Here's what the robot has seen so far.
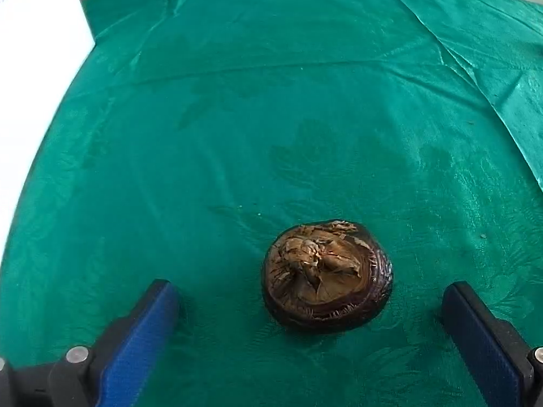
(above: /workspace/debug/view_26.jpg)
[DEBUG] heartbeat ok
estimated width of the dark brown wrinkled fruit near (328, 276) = 1.6in
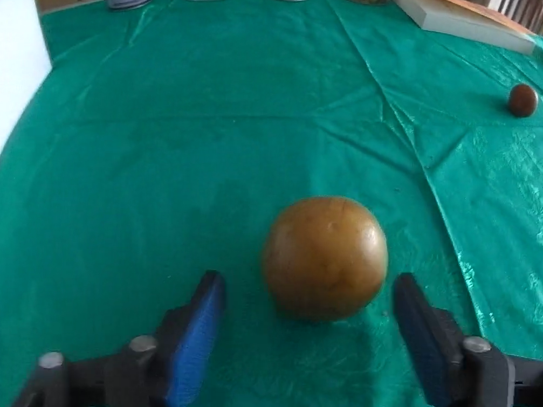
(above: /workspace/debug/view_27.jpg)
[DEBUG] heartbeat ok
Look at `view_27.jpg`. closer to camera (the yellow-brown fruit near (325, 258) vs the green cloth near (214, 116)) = the yellow-brown fruit
